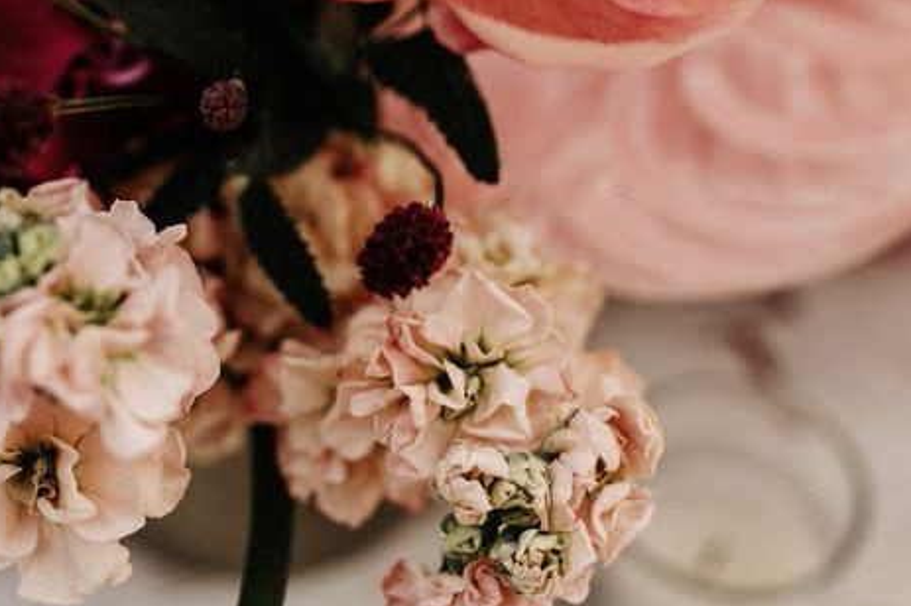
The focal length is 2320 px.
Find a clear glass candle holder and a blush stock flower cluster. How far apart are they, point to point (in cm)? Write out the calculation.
Clear glass candle holder: at (727, 555), depth ≈ 53.5 cm
Blush stock flower cluster: at (473, 435), depth ≈ 35.0 cm
Offset across the image ≈ 9.4 cm
Depth offset = 53.5 - 35.0 = 18.5 cm
Straight-line distance = sqrt(offset across the image^2 + depth offset^2) = sqrt(9.4^2 + 18.5^2) = 20.8 cm
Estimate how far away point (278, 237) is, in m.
0.39
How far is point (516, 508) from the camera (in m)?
0.34
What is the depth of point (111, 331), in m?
0.31
